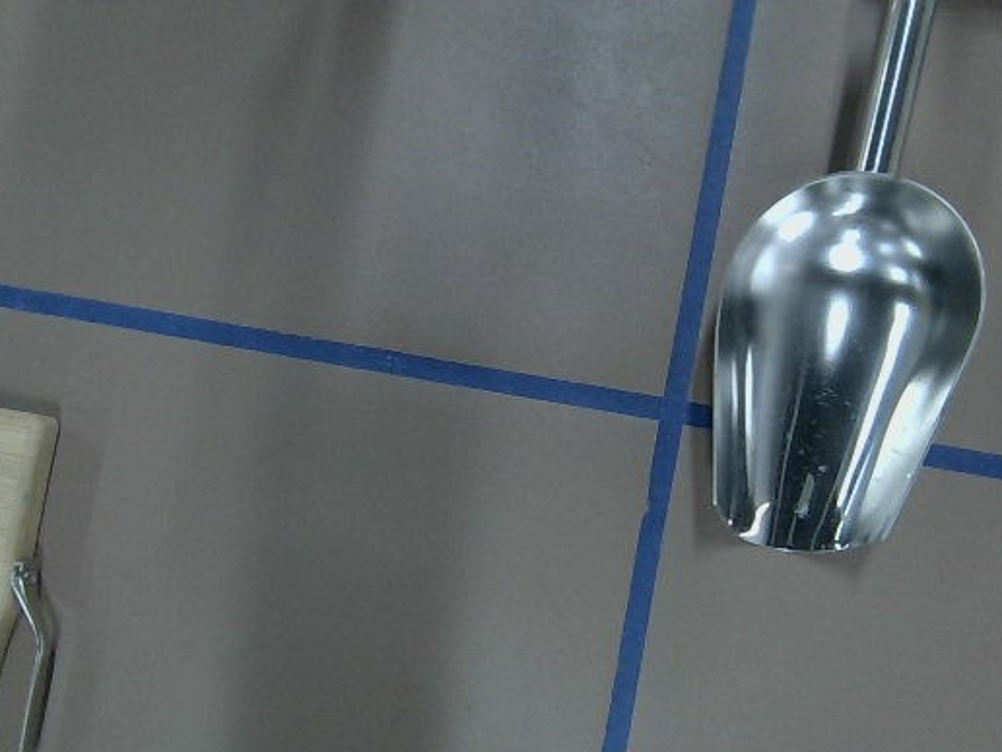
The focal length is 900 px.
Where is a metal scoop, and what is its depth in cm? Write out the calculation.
Pixel: (847, 360)
Opposite edges: (748, 233), (979, 328)
Span in pixels = √((979 − 748)² + (328 − 233)²) = 250 px
True span ≈ 9.3 cm
Depth = focal length × true span / span in pixels = 900 × 9.3 / 250 = 33.5 cm
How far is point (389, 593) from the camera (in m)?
0.382
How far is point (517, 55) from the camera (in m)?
0.390
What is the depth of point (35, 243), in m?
0.396
